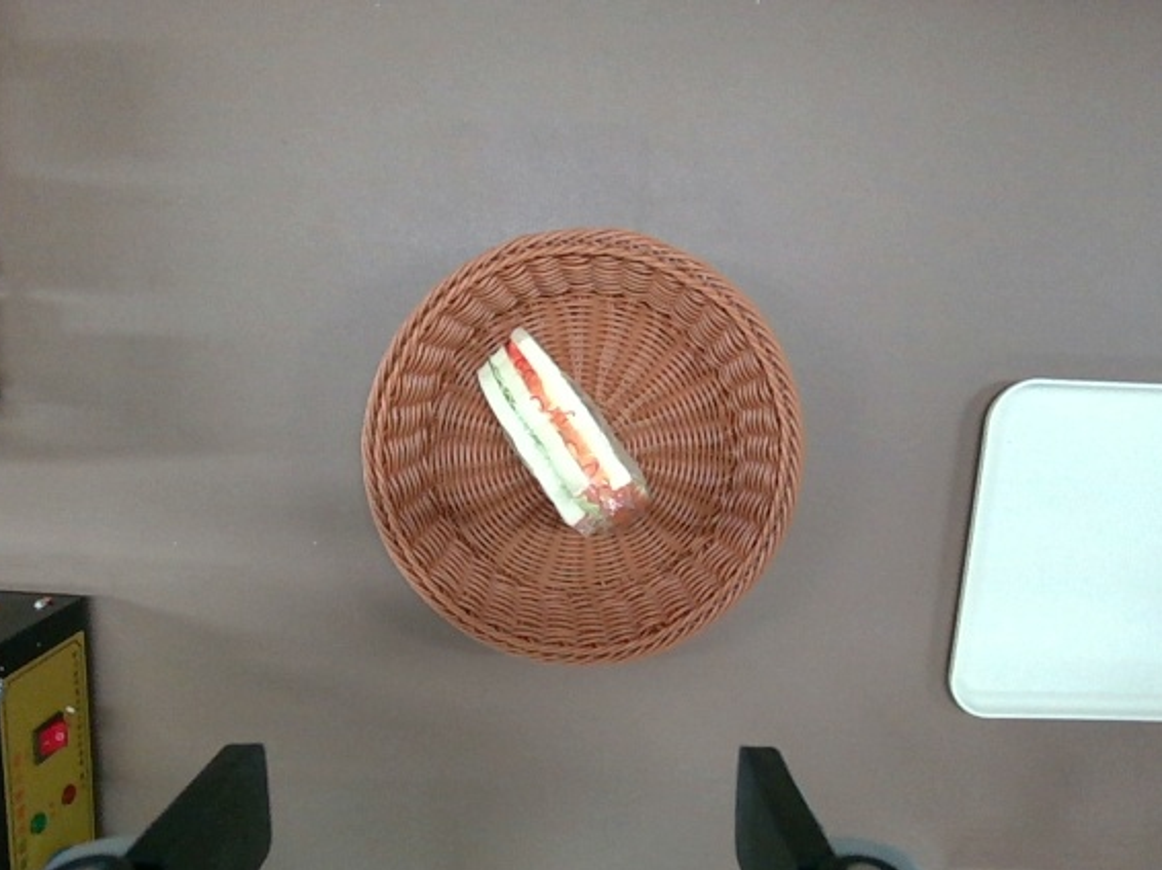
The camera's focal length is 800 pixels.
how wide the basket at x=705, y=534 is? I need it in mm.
292 millimeters

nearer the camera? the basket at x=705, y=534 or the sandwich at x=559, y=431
the sandwich

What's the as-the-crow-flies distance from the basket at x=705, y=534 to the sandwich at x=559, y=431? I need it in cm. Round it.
16 centimeters

